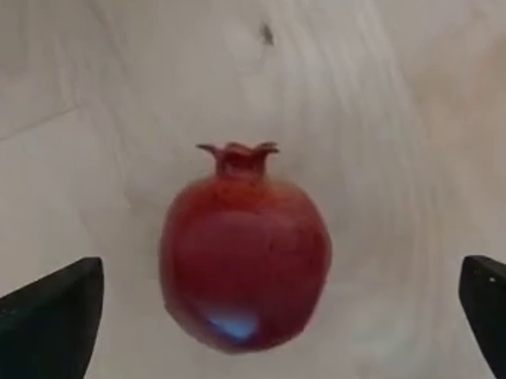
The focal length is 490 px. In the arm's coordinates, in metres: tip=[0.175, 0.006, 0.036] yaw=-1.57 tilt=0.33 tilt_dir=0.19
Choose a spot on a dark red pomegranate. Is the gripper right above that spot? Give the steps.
Dark red pomegranate: pixel (245, 248)
Spot straight below the gripper: (280, 273)
Offset right in the image ≈ -0.008 m
Offset up in the image ≈ 0.006 m
Image right, in the arm's axes = (cos(yaw), sin(yaw)) = (cos(-1.57), sin(-1.57)) = (0.001, -1.000)
Image up, in the arm's axes = (-sin(yaw), cos(yaw)) = (1.000, 0.001)
Move = offset right × image right + offset up × image up = -0.008 × (0.001, -1.000) + 0.006 × (1.000, 0.001) = (0.006, 0.008) m
Target = tip + move = (0.175, 0.006) + (0.006, 0.008) = (0.181, 0.014) m
Distance to move = √(0.006² + 0.008²) = 0.010 m
Lined up (within 0.02 m)? 0.010 < 0.02, so yes
